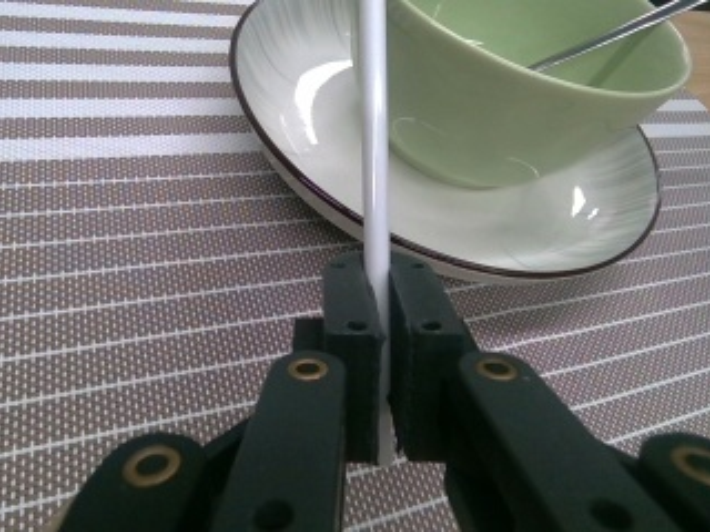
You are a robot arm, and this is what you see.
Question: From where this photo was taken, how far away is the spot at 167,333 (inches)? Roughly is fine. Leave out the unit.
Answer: 6

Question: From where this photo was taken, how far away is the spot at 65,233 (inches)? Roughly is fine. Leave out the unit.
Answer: 6

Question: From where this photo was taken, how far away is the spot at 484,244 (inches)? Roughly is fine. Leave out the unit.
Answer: 7

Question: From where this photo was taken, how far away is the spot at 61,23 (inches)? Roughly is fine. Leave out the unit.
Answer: 8

